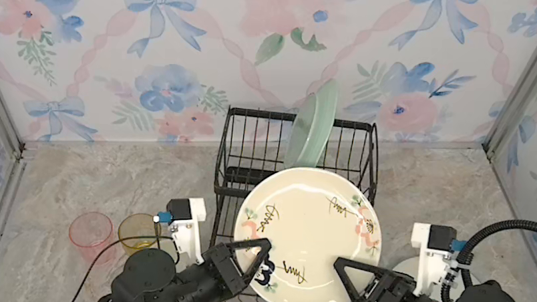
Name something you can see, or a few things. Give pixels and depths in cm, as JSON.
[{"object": "pink glass cup", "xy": [84, 228], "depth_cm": 96.6}]
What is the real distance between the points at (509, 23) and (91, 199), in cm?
96.4
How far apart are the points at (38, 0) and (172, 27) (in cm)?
26.5
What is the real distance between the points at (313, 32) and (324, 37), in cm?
2.6
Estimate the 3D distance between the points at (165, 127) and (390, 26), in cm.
55.8
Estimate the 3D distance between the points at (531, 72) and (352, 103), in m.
0.38
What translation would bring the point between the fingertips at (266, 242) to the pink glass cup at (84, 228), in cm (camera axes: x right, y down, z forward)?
-32.9, -0.2, 27.5
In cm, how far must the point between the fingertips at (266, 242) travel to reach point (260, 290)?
6.8
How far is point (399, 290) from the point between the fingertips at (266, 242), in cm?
18.7
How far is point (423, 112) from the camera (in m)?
1.20
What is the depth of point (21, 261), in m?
1.02
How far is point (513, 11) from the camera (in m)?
1.00
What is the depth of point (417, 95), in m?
1.16
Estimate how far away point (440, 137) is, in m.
1.26
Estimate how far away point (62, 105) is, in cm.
118.2
